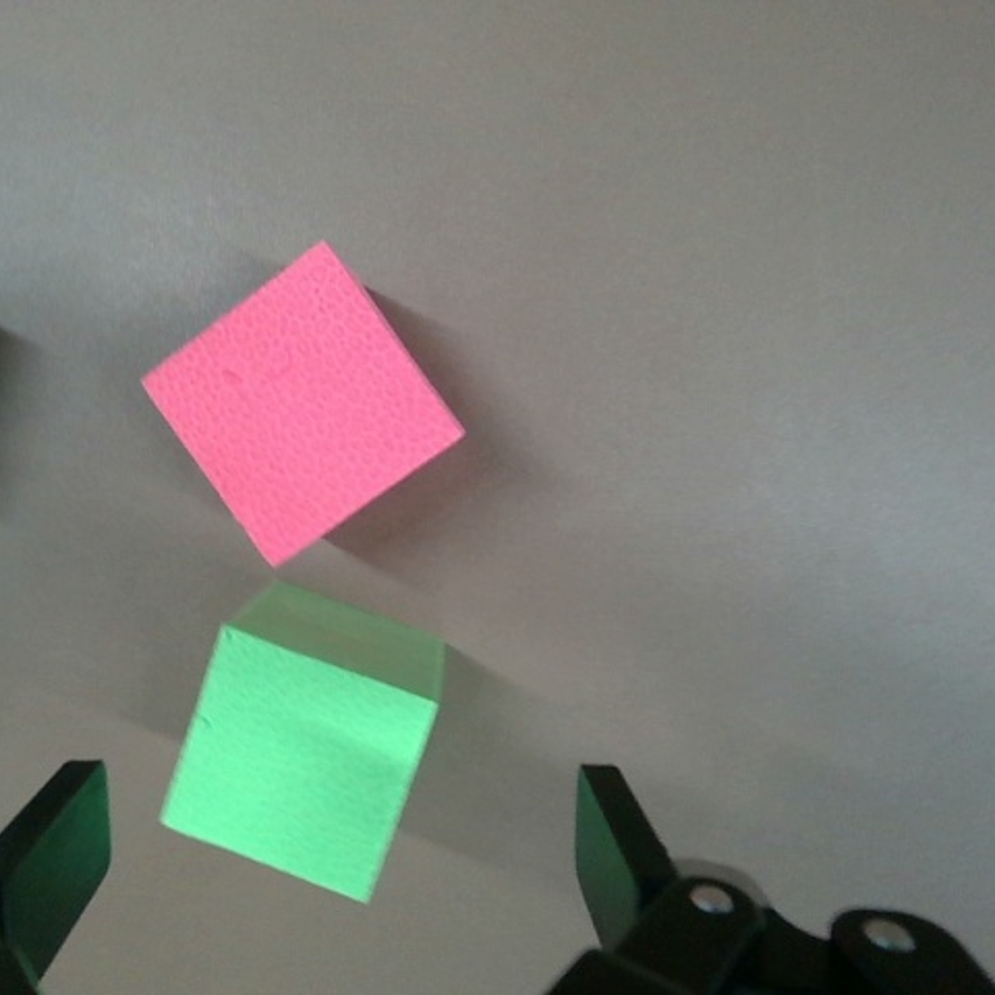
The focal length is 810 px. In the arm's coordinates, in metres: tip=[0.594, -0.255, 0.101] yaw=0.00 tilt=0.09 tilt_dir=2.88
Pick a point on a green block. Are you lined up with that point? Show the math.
Green block: pixel (305, 745)
Going straight down, the gripper lands at: (368, 735)
Error right in the picture ≈ -0.017 m
Error up in the picture ≈ -0.003 m
Picture right, in the arm's axes = (cos(yaw), sin(yaw)) = (cos(0.00), sin(0.00)) = (1.000, 0.000)
Picture up, in the arm's axes = (-sin(yaw), cos(yaw)) = (0.000, 1.000)
Move = error right × picture right + error up × picture up = -0.017 × (1.000, 0.000) + (-0.003) × (0.000, 1.000) = (-0.017, -0.003) m
Goal = tip + move = (0.594, -0.255) + (-0.017, -0.003) = (0.577, -0.258) m
Distance to move = √((-0.017)² + (-0.003)²) = 0.017 m
Lined up (within 0.02 m)? 0.017 < 0.02, so yes
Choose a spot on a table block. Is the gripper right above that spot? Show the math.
Table block: pixel (299, 403)
Going straight down, the gripper lands at: (368, 735)
Error right in the picture ≈ -0.015 m
Error up in the picture ≈ 0.086 m
Picture right, in the arm's axes = (cos(yaw), sin(yaw)) = (cos(0.00), sin(0.00)) = (1.000, 0.000)
Picture up, in the arm's axes = (-sin(yaw), cos(yaw)) = (0.000, 1.000)
Move = error right × picture right + error up × picture up = -0.015 × (1.000, 0.000) + 0.086 × (0.000, 1.000) = (-0.015, 0.086) m
Goal = tip + move = (0.594, -0.255) + (-0.015, 0.086) = (0.579, -0.169) m
Distance to move = √((-0.015)² + 0.086²) = 0.087 m
Lined up (within 0.02 m)? 0.087 ≥ 0.02, so no
